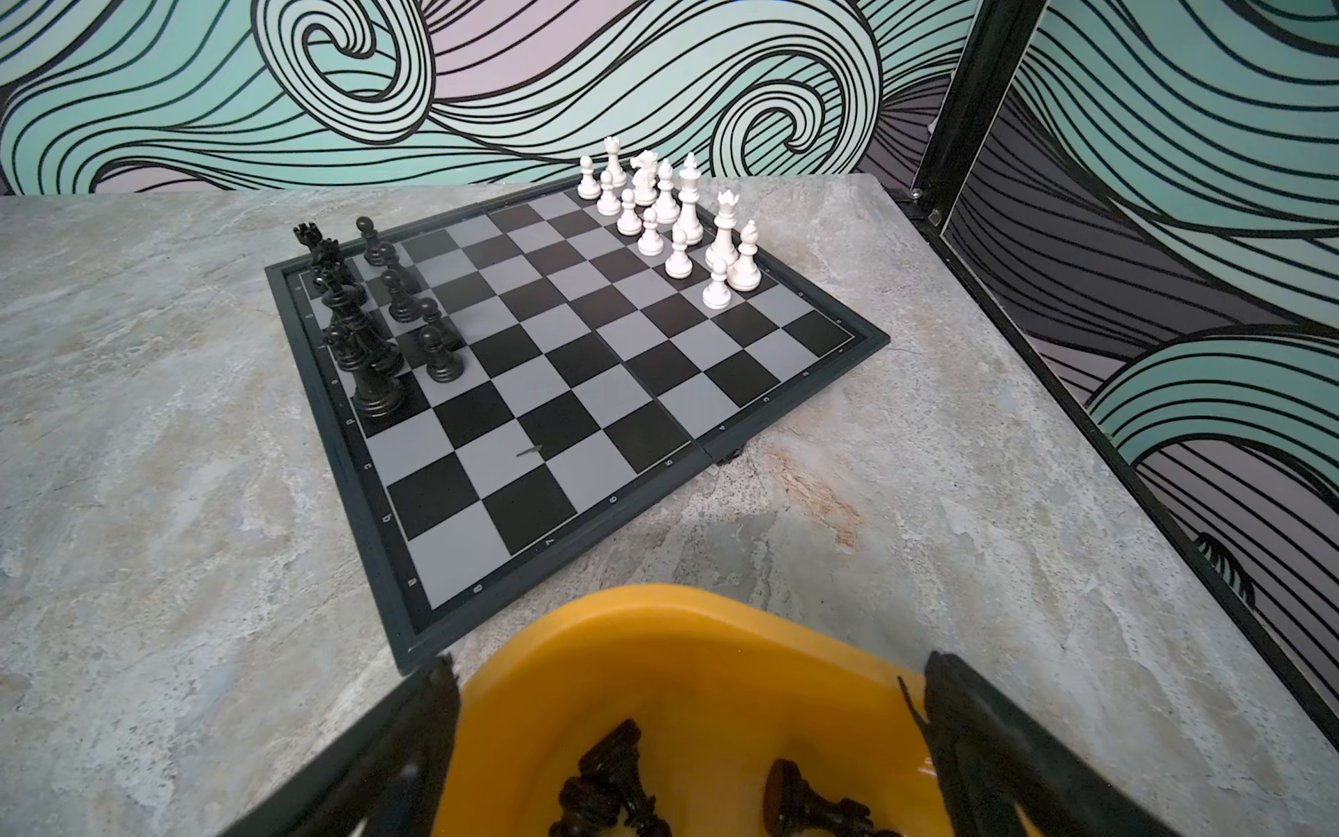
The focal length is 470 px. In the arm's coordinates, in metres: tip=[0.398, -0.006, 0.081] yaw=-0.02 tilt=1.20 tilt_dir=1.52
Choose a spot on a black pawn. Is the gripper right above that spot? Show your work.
Black pawn: pixel (443, 361)
Where the gripper would land: (671, 746)
Error right in the picture ≈ -0.114 m
Error up in the picture ≈ 0.147 m
Picture right, in the arm's axes = (cos(yaw), sin(yaw)) = (cos(-0.02), sin(-0.02)) = (1.000, -0.020)
Picture up, in the arm's axes = (-sin(yaw), cos(yaw)) = (0.020, 1.000)
Move = error right × picture right + error up × picture up = -0.114 × (1.000, -0.020) + 0.147 × (0.020, 1.000) = (-0.111, 0.149) m
Target = tip + move = (0.398, -0.006) + (-0.111, 0.149) = (0.287, 0.143) m
Distance to move = √((-0.111)² + 0.149²) = 0.186 m
Lined up (within 0.02 m)? 0.186 ≥ 0.02, so no
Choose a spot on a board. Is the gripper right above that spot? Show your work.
Board: pixel (616, 388)
Where the gripper would land: (671, 746)
Error right in the picture ≈ -0.030 m
Error up in the picture ≈ 0.138 m
Picture right, in the arm's axes = (cos(yaw), sin(yaw)) = (cos(-0.02), sin(-0.02)) = (1.000, -0.020)
Picture up, in the arm's axes = (-sin(yaw), cos(yaw)) = (0.020, 1.000)
Move = error right × picture right + error up × picture up = -0.030 × (1.000, -0.020) + 0.138 × (0.020, 1.000) = (-0.027, 0.139) m
Target = tip + move = (0.398, -0.006) + (-0.027, 0.139) = (0.371, 0.133) m
Distance to move = √((-0.027)² + 0.139²) = 0.142 m
Lined up (within 0.02 m)? 0.142 ≥ 0.02, so no
